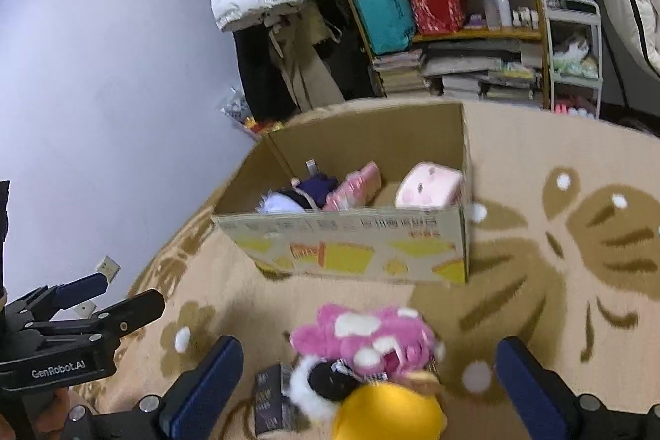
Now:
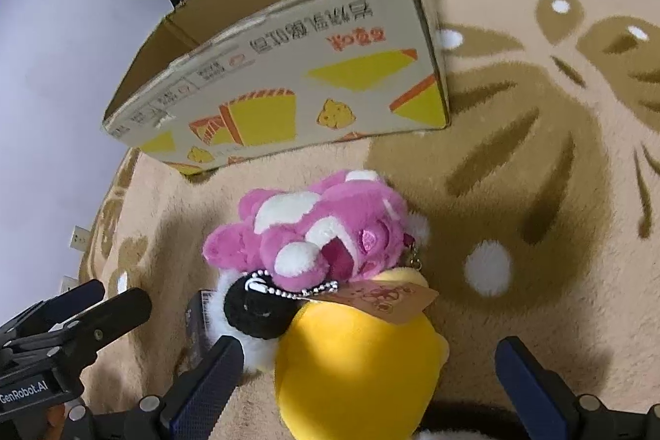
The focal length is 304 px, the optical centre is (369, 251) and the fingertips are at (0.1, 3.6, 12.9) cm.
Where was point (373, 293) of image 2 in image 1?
[408, 382]
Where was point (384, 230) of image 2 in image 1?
[419, 349]
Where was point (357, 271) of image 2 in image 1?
[400, 369]
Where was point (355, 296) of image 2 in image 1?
[398, 383]
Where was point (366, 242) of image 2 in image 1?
[408, 353]
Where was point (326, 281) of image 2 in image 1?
[381, 372]
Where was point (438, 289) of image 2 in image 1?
[445, 385]
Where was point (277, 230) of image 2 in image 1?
[355, 338]
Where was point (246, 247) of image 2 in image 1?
[327, 343]
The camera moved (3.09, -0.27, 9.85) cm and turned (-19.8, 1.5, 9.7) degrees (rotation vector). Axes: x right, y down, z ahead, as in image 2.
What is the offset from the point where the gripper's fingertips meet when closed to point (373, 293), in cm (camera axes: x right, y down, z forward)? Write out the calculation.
In image 1: (408, 382)
Lens distortion: too large to triangulate
Depth by eye ≈ 12.1 cm
Right of the camera = (x - centre x) × depth / focal length = (373 - 369) × 12.1 / 304 = 0.2 cm
Down from the camera = (y - centre y) × depth / focal length = (293 - 251) × 12.1 / 304 = 1.7 cm
From the fingertips = (right, down, depth) - fingertips = (0.2, 1.7, 12.1) - (0.1, 3.6, 12.9) = (0.1, -1.9, -0.8) cm
Between the fingers? no
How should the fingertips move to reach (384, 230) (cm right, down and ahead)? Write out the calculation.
In image 1: (419, 349)
Lens distortion: too large to triangulate
Depth by eye ≈ 13.3 cm
Right of the camera = (x - centre x) × depth / focal length = (384 - 369) × 13.3 / 304 = 0.7 cm
Down from the camera = (y - centre y) × depth / focal length = (230 - 251) × 13.3 / 304 = -0.9 cm
From the fingertips = (right, down, depth) - fingertips = (0.7, -0.9, 13.3) - (0.1, 3.6, 12.9) = (0.6, -4.5, 0.4) cm
Between the fingers? no
